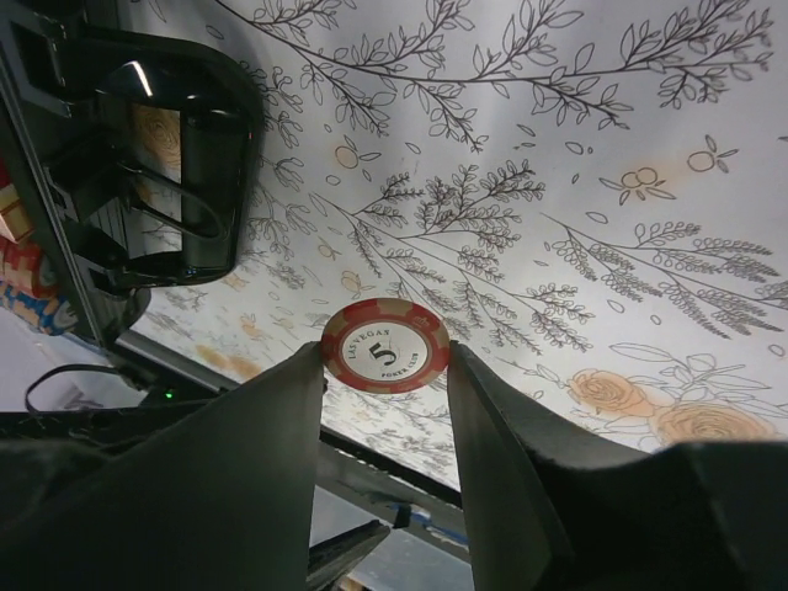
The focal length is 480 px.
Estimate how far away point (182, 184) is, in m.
0.186
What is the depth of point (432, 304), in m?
0.209
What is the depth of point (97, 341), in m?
0.292
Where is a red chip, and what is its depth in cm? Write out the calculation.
Position in the image: (384, 345)
Opposite edges: (321, 345), (448, 345)
Apparent span = 448 - 321 = 127 px
True span ≈ 3.8 cm
Distance = focal length * true span / apparent span = 480 * 3.8 / 127 = 14.4 cm
